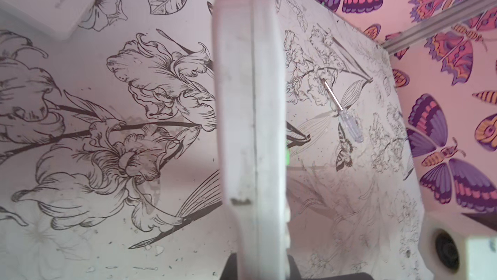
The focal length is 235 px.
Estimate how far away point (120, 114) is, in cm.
20.6
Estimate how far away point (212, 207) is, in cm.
24.2
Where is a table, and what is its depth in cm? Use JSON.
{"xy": [47, 257], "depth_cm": 15.8}
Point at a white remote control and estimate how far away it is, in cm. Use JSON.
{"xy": [250, 148], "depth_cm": 5.9}
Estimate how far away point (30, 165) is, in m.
0.162
